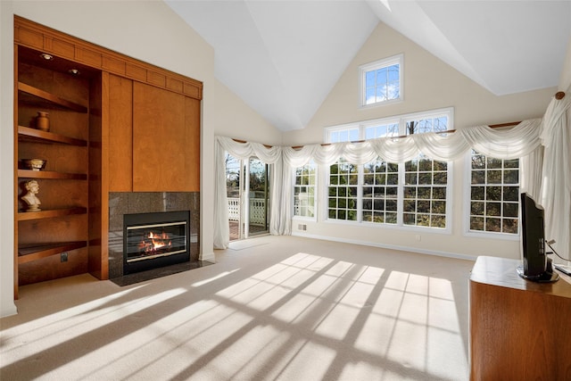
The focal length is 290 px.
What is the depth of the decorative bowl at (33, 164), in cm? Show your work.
Edges: (20, 163), (46, 164)
Real span ~ 28.9 cm
Span in pixels = sqrt((46 - 20)**2 + (164 - 163)**2) = 26 px
Depth = focal length * real span / span in pixels = 290 * 28.9 / 26 = 322.3 cm
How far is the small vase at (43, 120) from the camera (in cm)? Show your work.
Edges: (42, 111), (42, 130)
Real span ~ 22.8 cm
Span in pixels = 130 - 111 = 19 px
Depth = focal length * real span / span in pixels = 290 * 22.8 / 19 = 348.0 cm
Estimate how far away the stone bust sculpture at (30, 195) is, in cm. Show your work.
Edges: (28, 180), (32, 211)
Real span ~ 35.5 cm
Span in pixels = sqrt((32 - 28)**2 + (211 - 180)**2) = 31 px
Depth = focal length * real span / span in pixels = 290 * 35.5 / 31 = 332.1 cm
